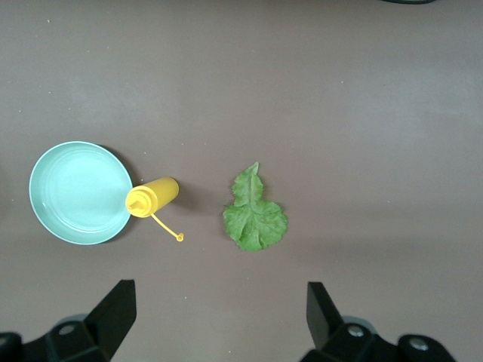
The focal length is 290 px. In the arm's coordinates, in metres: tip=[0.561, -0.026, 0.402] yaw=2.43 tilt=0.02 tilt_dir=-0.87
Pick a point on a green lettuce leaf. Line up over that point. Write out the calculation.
Green lettuce leaf: pixel (255, 222)
Where the gripper would land: (240, 190)
Offset right in the image ≈ 0.027 m
Offset up in the image ≈ -0.062 m
Image right, in the arm's axes = (cos(yaw), sin(yaw)) = (cos(2.43), sin(2.43)) = (-0.757, 0.653)
Image up, in the arm's axes = (-sin(yaw), cos(yaw)) = (-0.653, -0.757)
Move = offset right × image right + offset up × image up = 0.027 × (-0.757, 0.653) + (-0.062) × (-0.653, -0.757) = (0.020, 0.065) m
Target = tip + move = (0.561, -0.026) + (0.020, 0.065) = (0.581, 0.039) m
Length of the move = √(0.020² + 0.065²) = 0.068 m
Lined up to begin with (within 0.02 m)? 0.068 ≥ 0.02, so no
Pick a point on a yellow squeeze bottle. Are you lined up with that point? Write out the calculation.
Yellow squeeze bottle: pixel (149, 196)
Where the gripper would land: (240, 190)
Offset right in the image ≈ -0.127 m
Offset up in the image ≈ 0.012 m, after correcting for the viewing angle (in raw pixels, the point is below the landing spot)
Image right, in the arm's axes = (cos(yaw), sin(yaw)) = (cos(2.43), sin(2.43)) = (-0.757, 0.653)
Image up, in the arm's axes = (-sin(yaw), cos(yaw)) = (-0.653, -0.757)
Move = offset right × image right + offset up × image up = -0.127 × (-0.757, 0.653) + 0.012 × (-0.653, -0.757) = (0.088, -0.092) m
Target = tip + move = (0.561, -0.026) + (0.088, -0.092) = (0.649, -0.118) m
Length of the move = √(0.088² + (-0.092)²) = 0.127 m
Lined up (within 0.02 m)? 0.127 ≥ 0.02, so no
